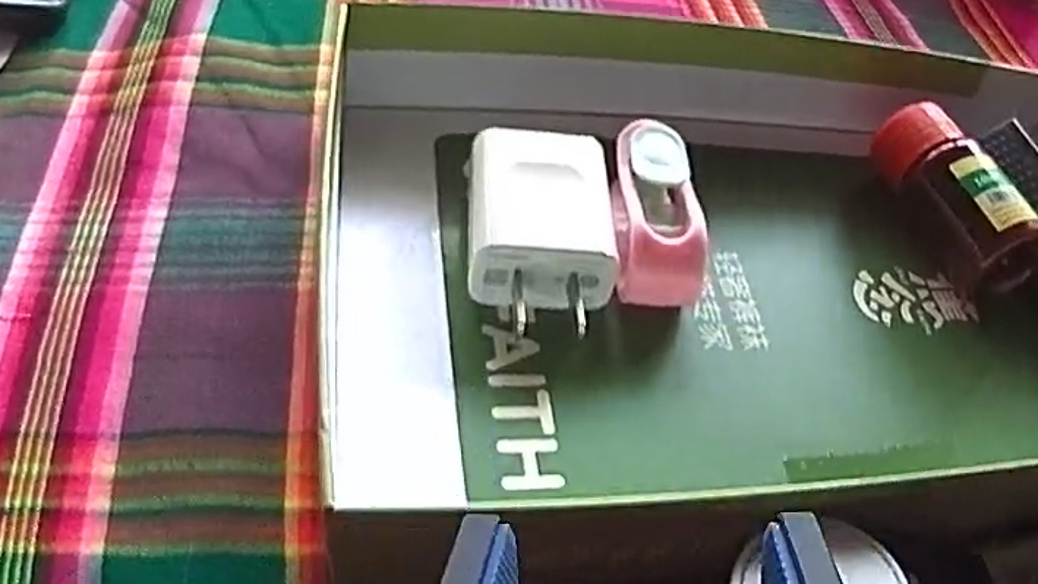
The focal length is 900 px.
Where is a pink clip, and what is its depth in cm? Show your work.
Pixel: (662, 229)
Edges: (614, 214), (701, 213)
Size in the image = √((701 − 614)² + (214 − 213)²) = 87 px
Actual size ≈ 2.1 cm
Distance from the camera = focal length × actual size / size in the image = 900 × 2.1 / 87 = 21.7 cm
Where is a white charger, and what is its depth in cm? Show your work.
Pixel: (540, 189)
Edges: (468, 229), (613, 232)
Size in the image = √((613 − 468)² + (232 − 229)²) = 145 px
Actual size ≈ 3.2 cm
Distance from the camera = focal length × actual size / size in the image = 900 × 3.2 / 145 = 19.9 cm
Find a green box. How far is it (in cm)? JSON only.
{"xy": [833, 379], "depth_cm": 21.6}
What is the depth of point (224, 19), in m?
0.254
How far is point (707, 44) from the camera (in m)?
0.250
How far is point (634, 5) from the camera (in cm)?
31.3
